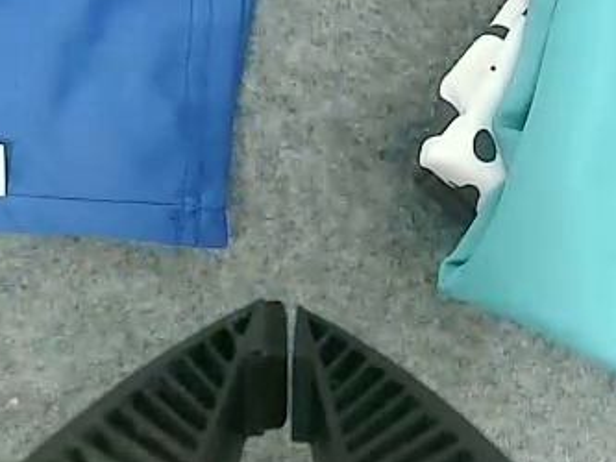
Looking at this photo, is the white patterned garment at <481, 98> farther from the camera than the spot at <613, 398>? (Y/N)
N.

